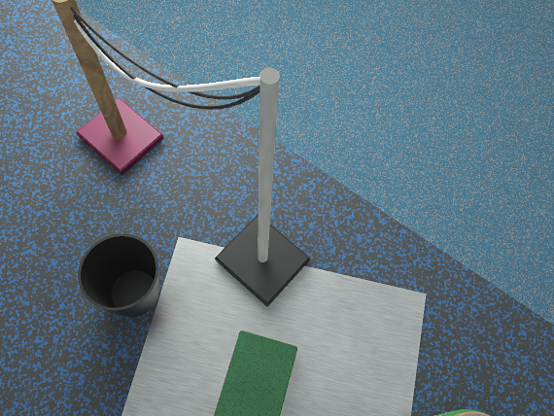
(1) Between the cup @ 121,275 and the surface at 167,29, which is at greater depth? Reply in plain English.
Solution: My answer is the surface at 167,29.
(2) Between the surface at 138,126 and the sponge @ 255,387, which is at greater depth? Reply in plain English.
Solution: My answer is the surface at 138,126.
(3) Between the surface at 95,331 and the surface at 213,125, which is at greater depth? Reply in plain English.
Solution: My answer is the surface at 213,125.
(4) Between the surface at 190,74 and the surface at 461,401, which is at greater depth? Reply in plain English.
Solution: My answer is the surface at 190,74.
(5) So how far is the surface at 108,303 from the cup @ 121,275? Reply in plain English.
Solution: Roughly 2 in.
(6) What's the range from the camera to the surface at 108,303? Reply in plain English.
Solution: Around 28 in.
